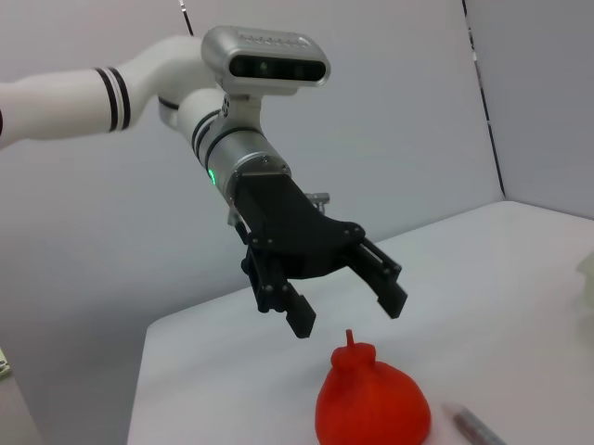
relative depth the spot at (213, 302) wrt the orange near (371, 406) (centimeters):
47
extra depth of the spot at (430, 77) over the spot at (466, 265) (centimeters):
16
the spot at (225, 139) compared to the spot at (342, 417), nearer:
spot at (342, 417)
estimated depth of the spot at (478, 93) (centimeters):
89
